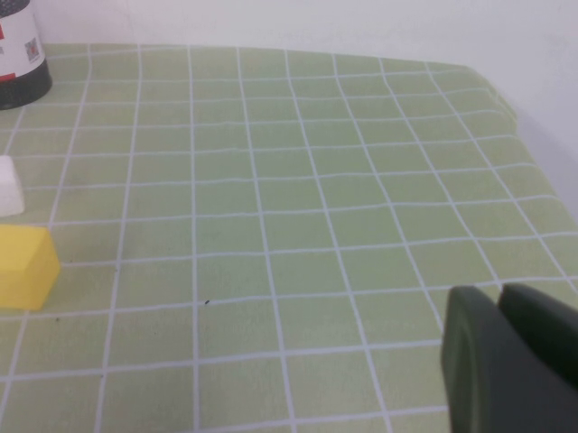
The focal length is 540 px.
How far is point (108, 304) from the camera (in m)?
0.328
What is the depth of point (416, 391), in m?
0.300
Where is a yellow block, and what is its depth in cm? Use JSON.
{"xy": [26, 266], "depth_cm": 30.4}
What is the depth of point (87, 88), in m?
0.507
